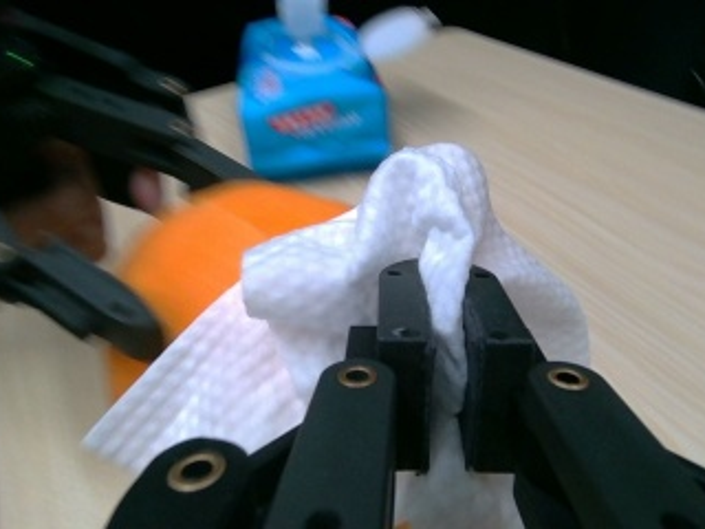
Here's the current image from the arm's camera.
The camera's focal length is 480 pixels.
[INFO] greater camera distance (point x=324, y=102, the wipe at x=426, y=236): point x=324, y=102
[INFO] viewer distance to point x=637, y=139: 40.3 cm
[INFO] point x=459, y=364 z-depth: 8.4 cm
